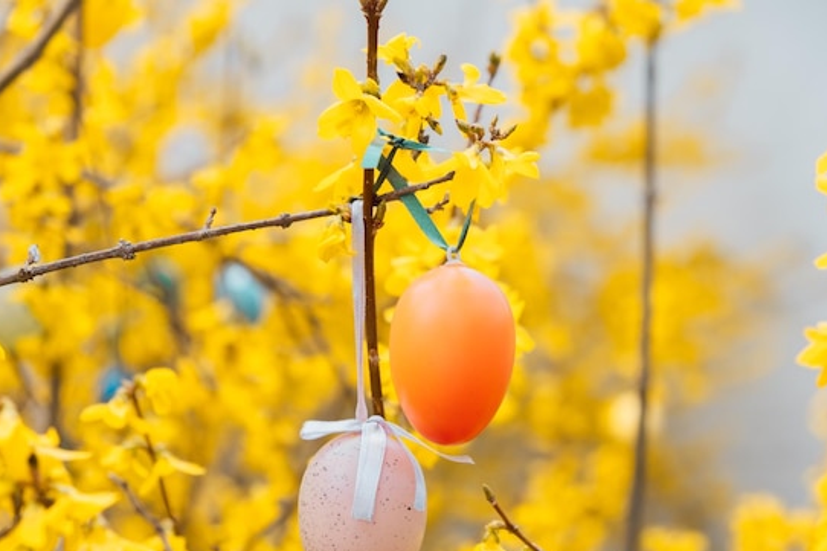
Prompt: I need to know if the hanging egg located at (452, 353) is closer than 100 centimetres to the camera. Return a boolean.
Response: True

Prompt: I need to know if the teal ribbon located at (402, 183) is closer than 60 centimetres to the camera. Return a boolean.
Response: True

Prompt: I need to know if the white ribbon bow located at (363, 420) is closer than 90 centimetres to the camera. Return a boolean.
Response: True

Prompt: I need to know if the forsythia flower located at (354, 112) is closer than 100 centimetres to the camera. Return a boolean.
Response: True

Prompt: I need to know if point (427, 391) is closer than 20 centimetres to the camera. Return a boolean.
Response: False

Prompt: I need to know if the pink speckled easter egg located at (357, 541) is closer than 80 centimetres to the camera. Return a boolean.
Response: True

